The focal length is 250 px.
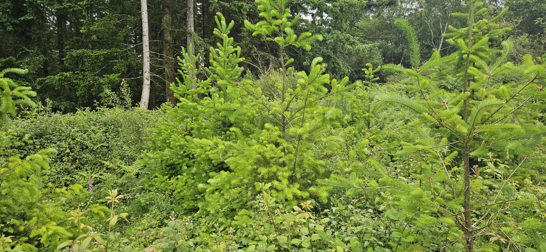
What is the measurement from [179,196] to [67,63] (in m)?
10.5

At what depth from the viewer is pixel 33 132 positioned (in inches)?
220

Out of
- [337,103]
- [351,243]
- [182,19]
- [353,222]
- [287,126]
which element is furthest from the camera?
[182,19]

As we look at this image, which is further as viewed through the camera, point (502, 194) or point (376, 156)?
point (376, 156)

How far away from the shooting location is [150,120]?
667 centimetres

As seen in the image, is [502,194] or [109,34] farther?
[109,34]

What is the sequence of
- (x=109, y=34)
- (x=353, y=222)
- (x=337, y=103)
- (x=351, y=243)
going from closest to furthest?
(x=351, y=243) → (x=353, y=222) → (x=337, y=103) → (x=109, y=34)

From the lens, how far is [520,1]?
25625 mm

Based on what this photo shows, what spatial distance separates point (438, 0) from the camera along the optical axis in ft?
88.1

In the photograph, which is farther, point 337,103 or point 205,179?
point 337,103

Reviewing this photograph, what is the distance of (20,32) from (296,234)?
47.8ft

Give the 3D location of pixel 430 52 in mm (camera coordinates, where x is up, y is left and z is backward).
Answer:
(8400, -17934, -28266)

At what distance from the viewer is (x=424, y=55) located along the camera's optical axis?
28828 mm

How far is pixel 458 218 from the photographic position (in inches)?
64.1

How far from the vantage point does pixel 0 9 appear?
34.6 feet

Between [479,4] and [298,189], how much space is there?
1.95 meters

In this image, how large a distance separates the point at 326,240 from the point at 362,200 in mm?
897

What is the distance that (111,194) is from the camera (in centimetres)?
145

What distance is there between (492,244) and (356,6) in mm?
13616

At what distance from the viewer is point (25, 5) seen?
10453 millimetres

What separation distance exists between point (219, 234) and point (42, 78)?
1318 cm

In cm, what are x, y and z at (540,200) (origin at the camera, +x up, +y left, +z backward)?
(-64, -231, -214)

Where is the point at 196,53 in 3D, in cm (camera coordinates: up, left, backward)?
(309, 328, -1058)
